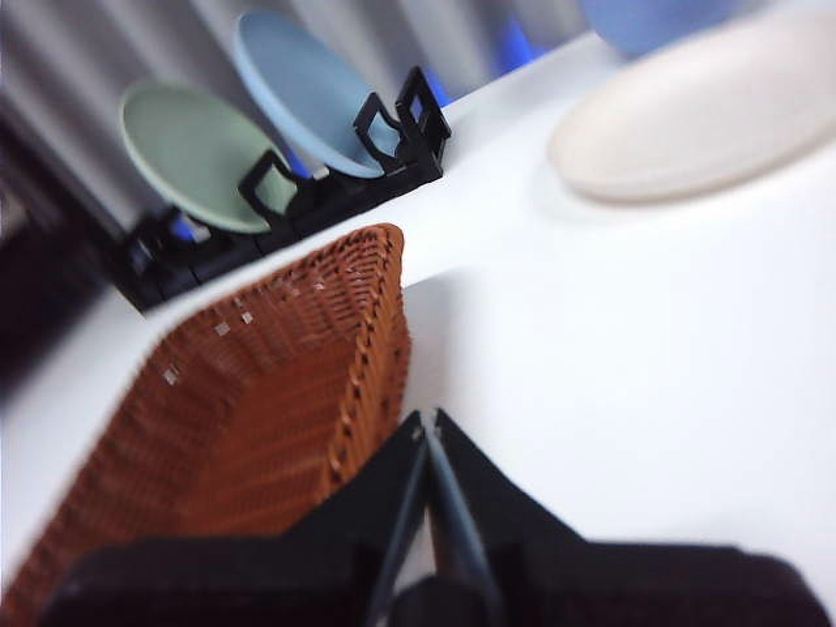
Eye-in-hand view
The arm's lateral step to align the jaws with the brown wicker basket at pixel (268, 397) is 4 inches to the left.
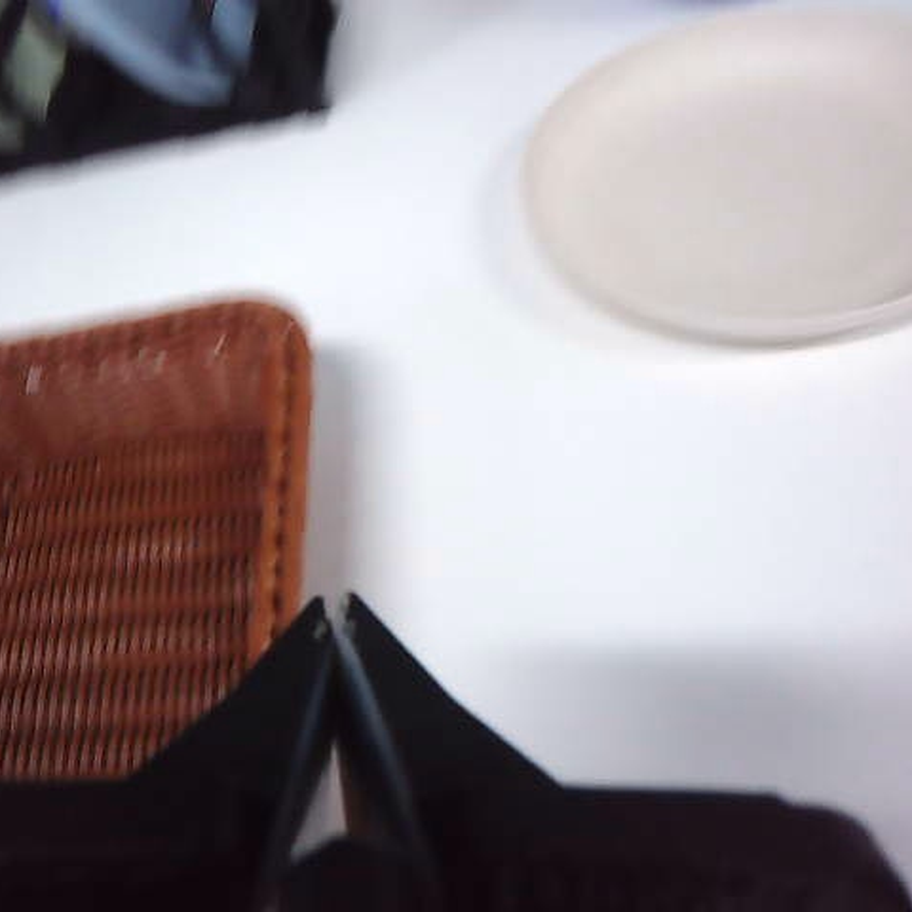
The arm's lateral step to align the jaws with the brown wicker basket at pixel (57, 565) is 5 inches to the left.
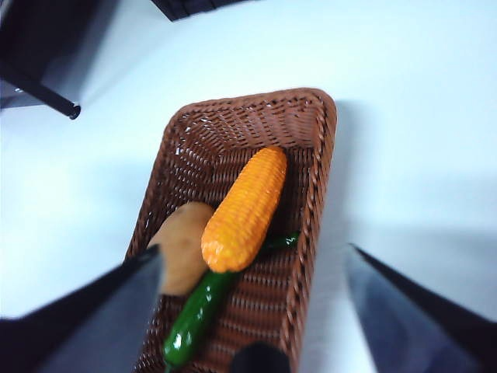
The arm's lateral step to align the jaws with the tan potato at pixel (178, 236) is 3 inches to the left.
